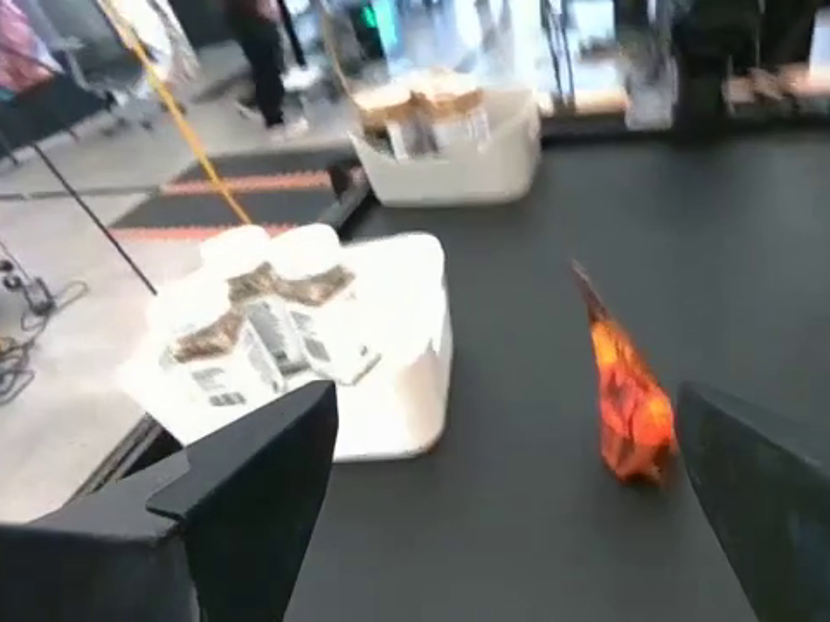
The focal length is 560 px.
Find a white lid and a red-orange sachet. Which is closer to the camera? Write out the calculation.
White lid: pixel (305, 247), depth ≈ 36.3 cm
Red-orange sachet: pixel (635, 406), depth ≈ 28.1 cm
Compare the depths: 28.1 < 36.3
Answer: red-orange sachet
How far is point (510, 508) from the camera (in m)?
0.312
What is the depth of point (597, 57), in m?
3.342
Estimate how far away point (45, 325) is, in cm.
233.4
